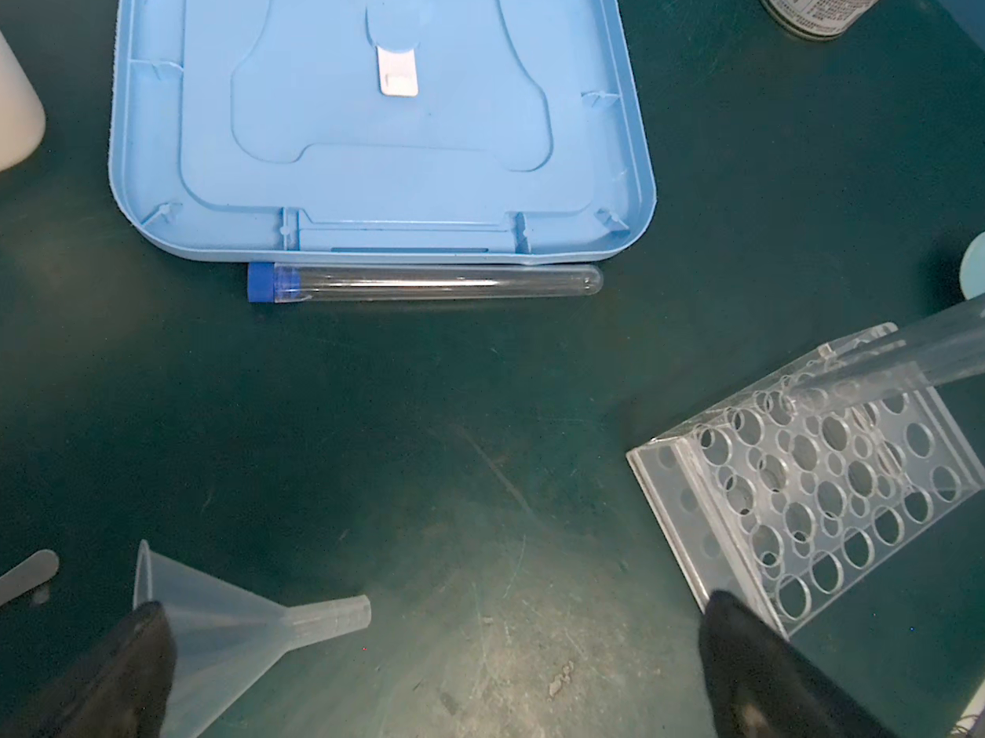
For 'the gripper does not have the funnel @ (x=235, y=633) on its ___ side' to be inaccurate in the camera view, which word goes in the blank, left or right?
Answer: left
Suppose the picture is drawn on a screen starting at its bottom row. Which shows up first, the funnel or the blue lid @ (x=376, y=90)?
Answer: the funnel
